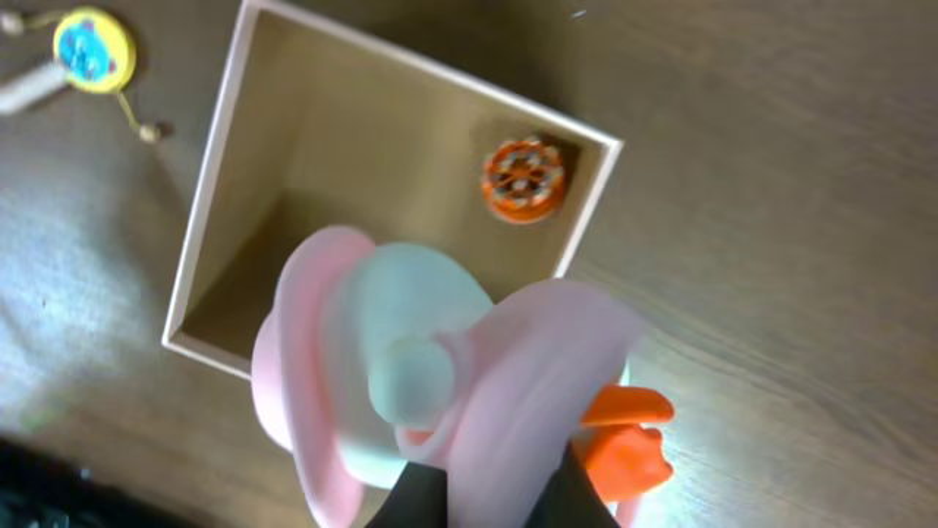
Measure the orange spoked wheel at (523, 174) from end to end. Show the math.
Physical size ≈ 5.2 cm
Endpoints: (523, 141), (523, 223)
Size in the image = 223 − 141 = 82 px
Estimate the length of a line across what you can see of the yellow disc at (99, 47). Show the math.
Physical size ≈ 4.8 cm
Endpoints: (68, 67), (127, 31)
Size in the image = √((127 − 68)² + (67 − 31)²) = 69 px
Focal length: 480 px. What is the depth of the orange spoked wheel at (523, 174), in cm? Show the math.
Depth = focal length × physical size / size in the image = 480 × 5.2 / 82 = 30.4 cm
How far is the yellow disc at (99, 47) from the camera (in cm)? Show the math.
Depth = focal length × physical size / size in the image = 480 × 4.8 / 69 = 33.4 cm
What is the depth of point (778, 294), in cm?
33.4
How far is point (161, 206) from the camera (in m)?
0.347
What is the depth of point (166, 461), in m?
0.398
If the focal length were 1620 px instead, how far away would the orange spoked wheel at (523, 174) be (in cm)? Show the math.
Depth = focal length × physical size / size in the image = 1620 × 5.2 / 82 = 102.7 cm
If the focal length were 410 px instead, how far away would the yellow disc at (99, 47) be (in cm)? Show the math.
Depth = focal length × physical size / size in the image = 410 × 4.8 / 69 = 28.5 cm
